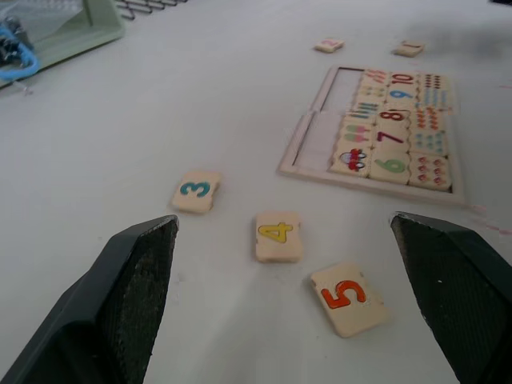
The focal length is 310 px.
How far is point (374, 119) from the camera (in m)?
0.283
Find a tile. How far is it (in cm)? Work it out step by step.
Pixel: (354, 308)
Edges: (334, 266), (366, 330)
Apparent size = √((366 - 334)² + (330 - 266)²) = 72 px
Actual size ≈ 3.6 cm
Depth = focal length · actual size / apparent size = 310 · 3.6 / 72 = 15.5 cm
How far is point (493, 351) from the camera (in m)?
0.061
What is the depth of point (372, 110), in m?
0.295
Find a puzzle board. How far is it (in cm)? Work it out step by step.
Pixel: (376, 132)
Edges: (304, 115), (455, 142)
Apparent size = √((455 - 304)² + (142 - 115)²) = 153 px
Actual size ≈ 13.0 cm
Depth = focal length · actual size / apparent size = 310 · 13.0 / 153 = 26.3 cm
